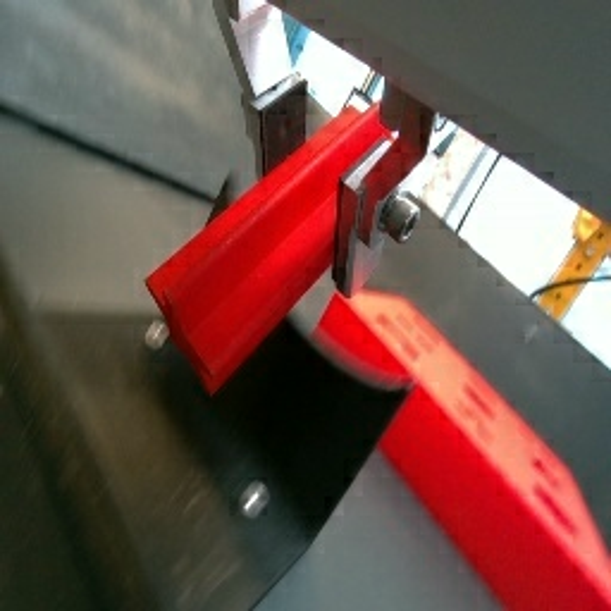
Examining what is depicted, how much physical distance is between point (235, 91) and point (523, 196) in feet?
4.47

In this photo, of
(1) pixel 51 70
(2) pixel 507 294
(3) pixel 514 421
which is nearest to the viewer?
(1) pixel 51 70

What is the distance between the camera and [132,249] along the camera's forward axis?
245mm

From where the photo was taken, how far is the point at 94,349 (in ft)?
0.51

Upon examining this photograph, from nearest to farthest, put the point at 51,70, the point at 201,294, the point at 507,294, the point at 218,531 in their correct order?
the point at 201,294 → the point at 218,531 → the point at 51,70 → the point at 507,294

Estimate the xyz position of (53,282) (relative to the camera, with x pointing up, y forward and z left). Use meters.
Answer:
(0.008, 0.176, 0.117)

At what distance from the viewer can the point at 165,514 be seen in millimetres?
126

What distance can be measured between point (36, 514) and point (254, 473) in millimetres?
80

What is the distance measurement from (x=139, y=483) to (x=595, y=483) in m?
0.53

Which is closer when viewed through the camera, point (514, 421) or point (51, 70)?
point (51, 70)

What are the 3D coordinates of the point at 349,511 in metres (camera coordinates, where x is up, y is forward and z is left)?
(-0.085, 0.204, -0.028)

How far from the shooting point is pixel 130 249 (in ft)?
0.80

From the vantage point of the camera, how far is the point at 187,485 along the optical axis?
13.9cm

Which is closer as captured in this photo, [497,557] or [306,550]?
[306,550]

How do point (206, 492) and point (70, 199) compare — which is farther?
point (70, 199)

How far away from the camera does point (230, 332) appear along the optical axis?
0.12 meters

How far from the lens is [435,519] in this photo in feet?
0.84

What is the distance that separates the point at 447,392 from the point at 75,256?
10.38 inches

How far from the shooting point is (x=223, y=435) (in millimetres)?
167

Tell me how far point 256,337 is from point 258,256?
2.0 centimetres

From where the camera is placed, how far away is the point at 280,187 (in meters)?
0.12

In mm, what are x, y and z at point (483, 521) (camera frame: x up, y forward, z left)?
(-106, 241, -120)

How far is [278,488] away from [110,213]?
0.19 meters
